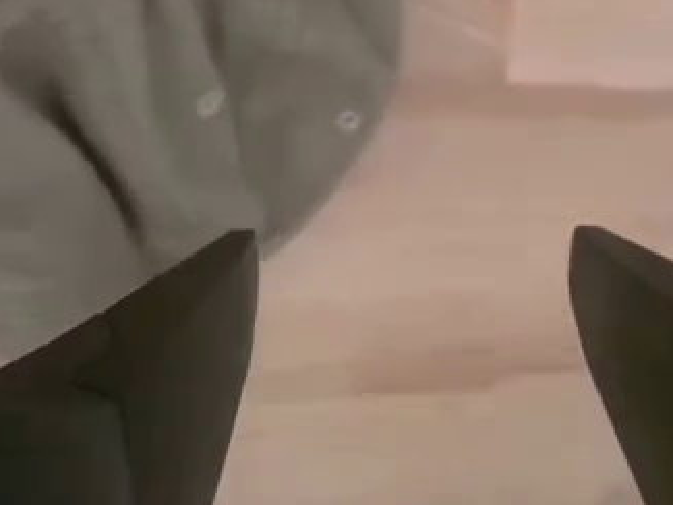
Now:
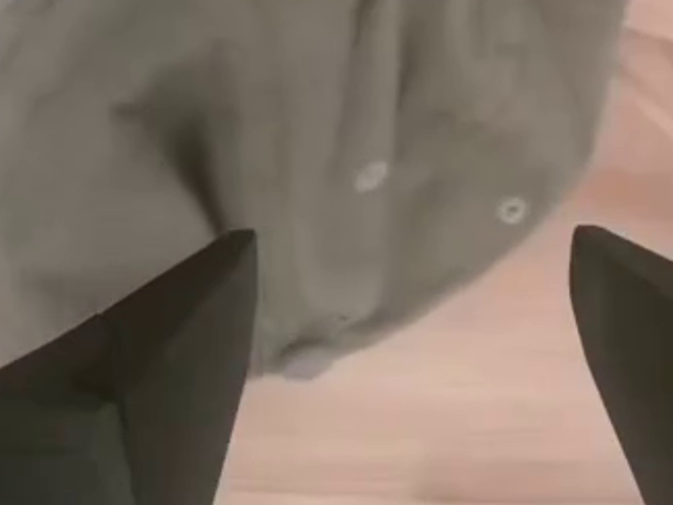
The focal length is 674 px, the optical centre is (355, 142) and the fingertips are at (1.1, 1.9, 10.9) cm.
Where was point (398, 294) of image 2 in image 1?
[278, 208]
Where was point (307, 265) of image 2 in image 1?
[179, 187]
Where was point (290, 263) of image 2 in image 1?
[163, 188]
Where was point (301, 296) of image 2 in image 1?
[181, 216]
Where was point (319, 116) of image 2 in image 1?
[142, 58]
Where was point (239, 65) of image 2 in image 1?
[67, 34]
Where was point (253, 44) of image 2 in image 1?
[73, 16]
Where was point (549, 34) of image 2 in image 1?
out of view
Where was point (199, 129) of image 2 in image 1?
[56, 86]
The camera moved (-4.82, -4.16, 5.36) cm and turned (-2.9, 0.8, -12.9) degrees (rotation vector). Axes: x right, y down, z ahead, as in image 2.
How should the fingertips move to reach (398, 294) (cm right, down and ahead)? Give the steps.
Match in image 1: (278, 208)
Lens distortion: small
Corrected for the turn = (278, 208) rotated by (2.9, -0.8, 12.9) degrees = (260, 154)
Parallax in y = 154 - 294 = -140 px
Pixels from centre = 154 - 142 = 12 px
Depth = (focal length * move down - pixels from centre * move ahead) / parallax = (674 * (-4.16) - 12 * 5.36) / (-140) = (-2803.84 - 64.32) / (-140) = -2868.16 / (-140) = 20.5 cm
Right of the camera = (x - centre x) * depth / focal length = (398 - 355) * 20.5 / 674 = 1.3 cm
Down from the camera = (y - centre y) * depth / focal length = (294 - 142) * 20.5 / 674 = 4.6 cm
From the fingertips = (right, down, depth) - fingertips = (1.3, 4.6, 20.5) - (1.1, 1.9, 10.9) = (0.2, 2.7, 9.6) cm
Between the fingers? no
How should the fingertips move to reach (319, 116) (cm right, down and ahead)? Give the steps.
Match in image 1: (142, 58)
Lens distortion: small
Corrected for the turn = (142, 58) rotated by (2.9, -0.8, 12.9) degrees = (158, -24)
Parallax in x = 158 - 319 = -161 px
Pixels from centre = 158 - 355 = -197 px
Depth = (focal length * move right - pixels from centre * move ahead) / parallax = (674 * (-4.82) - (-197) * 5.36) / (-161) = (-3248.68 - (-1055.92)) / (-161) = -2192.76 / (-161) = 13.6 cm
Right of the camera = (x - centre x) * depth / focal length = (319 - 355) * 13.6 / 674 = -0.7 cm
Down from the camera = (y - centre y) * depth / focal length = (116 - 142) * 13.6 / 674 = -0.5 cm
From the fingertips = (right, down, depth) - fingertips = (-0.7, -0.5, 13.6) - (1.1, 1.9, 10.9) = (-1.8, -2.4, 2.7) cm
Between the fingers? no
